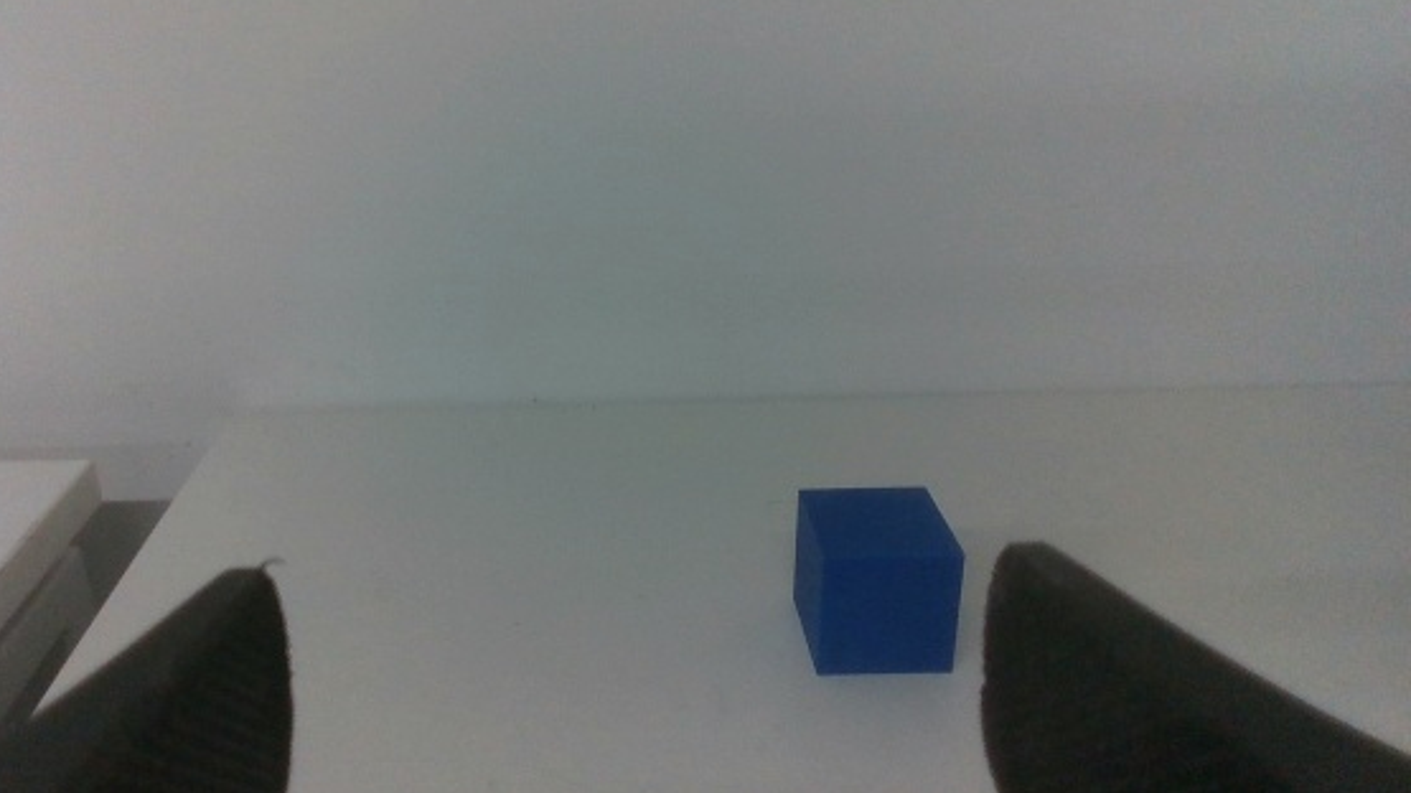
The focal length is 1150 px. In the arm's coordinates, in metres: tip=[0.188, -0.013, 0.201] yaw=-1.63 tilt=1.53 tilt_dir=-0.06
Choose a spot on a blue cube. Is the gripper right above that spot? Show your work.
Blue cube: pixel (880, 580)
Where the gripper would land: below the image
Offset right in the image ≈ 0.101 m
Offset up in the image ≈ 0.248 m
Image right, in the arm's axes = (cos(yaw), sin(yaw)) = (cos(-1.63), sin(-1.63)) = (-0.059, -0.998)
Image up, in the arm's axes = (-sin(yaw), cos(yaw)) = (0.998, -0.059)
Move = offset right × image right + offset up × image up = 0.101 × (-0.059, -0.998) + 0.248 × (0.998, -0.059) = (0.242, -0.115) m
Target = tip + move = (0.188, -0.013) + (0.242, -0.115) = (0.430, -0.128) m
Distance to move = √(0.242² + (-0.115)²) = 0.268 m
Lined up (within 0.02 m)? 0.268 ≥ 0.02, so no
